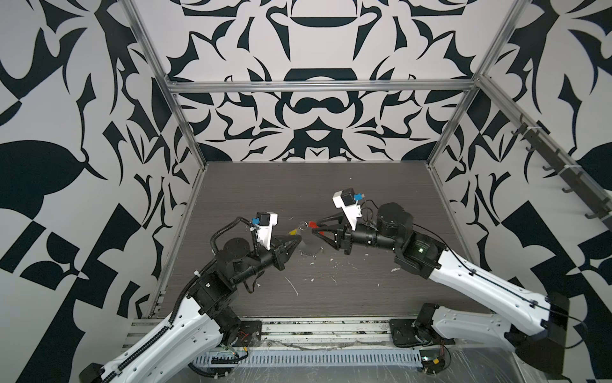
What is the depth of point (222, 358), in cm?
73.8
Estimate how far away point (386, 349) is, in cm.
72.6
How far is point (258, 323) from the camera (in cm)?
76.5
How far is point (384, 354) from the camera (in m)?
0.721
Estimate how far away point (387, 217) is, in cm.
49.2
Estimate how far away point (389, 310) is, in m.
0.801
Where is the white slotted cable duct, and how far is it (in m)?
(368, 358), 0.714 m
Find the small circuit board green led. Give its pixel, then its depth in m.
(433, 361), 0.709 m
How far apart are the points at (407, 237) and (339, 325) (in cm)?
43.3
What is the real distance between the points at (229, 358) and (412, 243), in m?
0.649
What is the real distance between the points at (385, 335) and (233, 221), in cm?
62.4
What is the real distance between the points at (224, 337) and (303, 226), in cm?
35.9
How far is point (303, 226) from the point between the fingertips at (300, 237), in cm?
3.1
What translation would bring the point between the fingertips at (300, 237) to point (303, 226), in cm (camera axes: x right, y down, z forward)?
1.0, -3.1, 0.1
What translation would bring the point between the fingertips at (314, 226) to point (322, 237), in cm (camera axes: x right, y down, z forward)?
1.7, 2.4, -2.3
